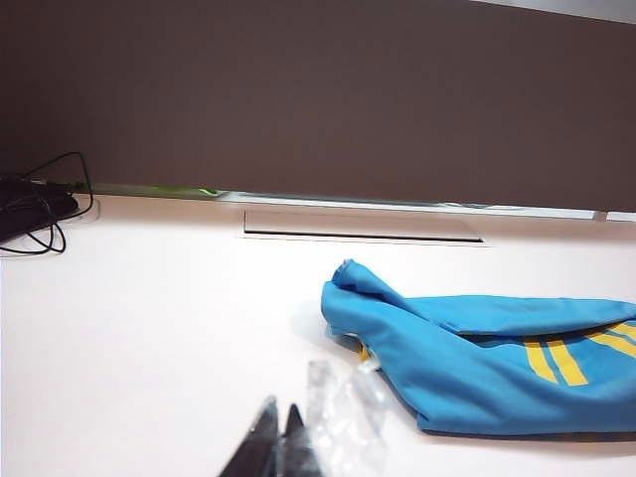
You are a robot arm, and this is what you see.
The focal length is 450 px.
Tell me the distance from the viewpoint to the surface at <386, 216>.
78.1 centimetres
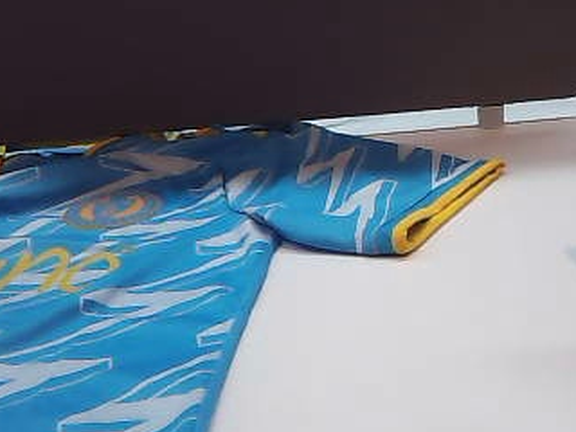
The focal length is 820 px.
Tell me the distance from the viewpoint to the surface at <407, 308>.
46.3 centimetres
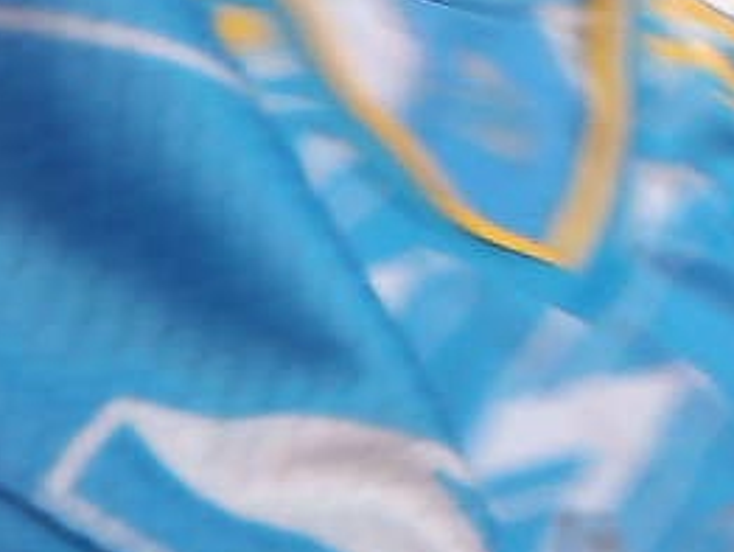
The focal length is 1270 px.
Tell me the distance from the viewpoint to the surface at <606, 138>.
38.7 centimetres
